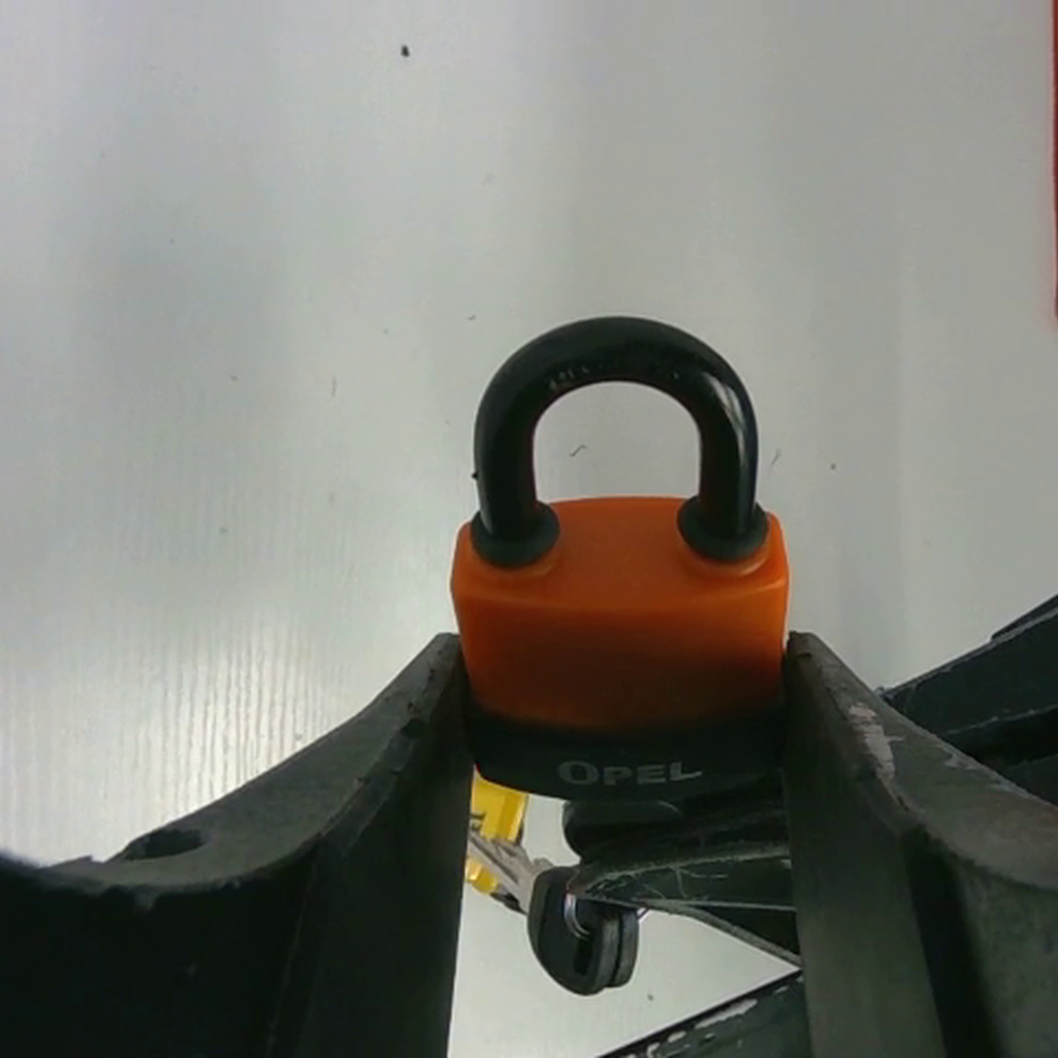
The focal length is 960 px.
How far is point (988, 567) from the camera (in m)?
0.70
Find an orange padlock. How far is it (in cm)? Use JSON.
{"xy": [620, 589], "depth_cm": 11.9}
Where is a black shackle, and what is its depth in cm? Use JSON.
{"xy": [600, 351], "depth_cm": 10.1}
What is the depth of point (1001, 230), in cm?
69.4
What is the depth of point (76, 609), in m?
0.33
